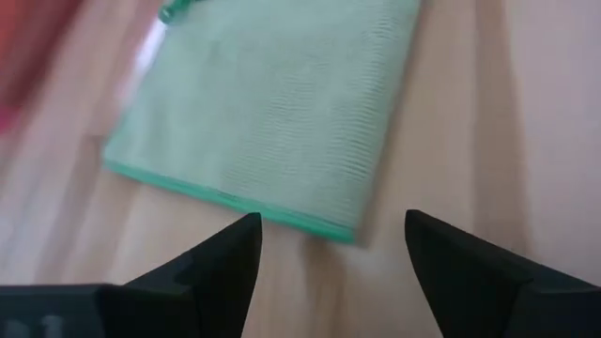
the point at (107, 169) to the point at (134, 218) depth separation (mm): 27
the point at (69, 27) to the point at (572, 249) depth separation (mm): 224
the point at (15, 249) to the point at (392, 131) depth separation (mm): 93
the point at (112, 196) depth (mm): 189
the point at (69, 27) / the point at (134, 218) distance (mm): 268
